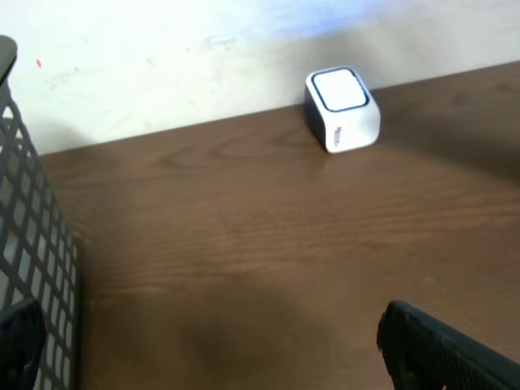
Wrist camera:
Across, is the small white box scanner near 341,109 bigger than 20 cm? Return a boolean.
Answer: False
